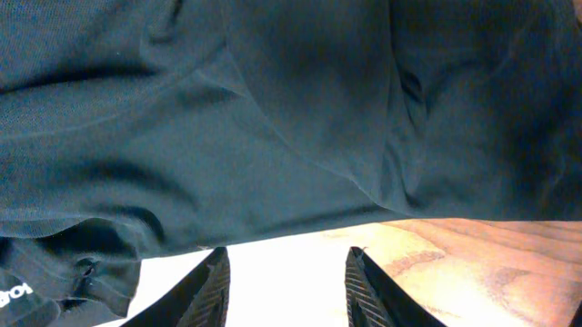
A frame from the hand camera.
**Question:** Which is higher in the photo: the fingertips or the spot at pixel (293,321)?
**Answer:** the fingertips

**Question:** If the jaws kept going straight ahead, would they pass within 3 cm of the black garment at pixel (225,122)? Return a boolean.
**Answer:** false

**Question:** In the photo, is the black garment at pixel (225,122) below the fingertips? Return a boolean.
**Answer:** false

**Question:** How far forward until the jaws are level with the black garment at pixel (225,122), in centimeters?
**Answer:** 10.7 cm

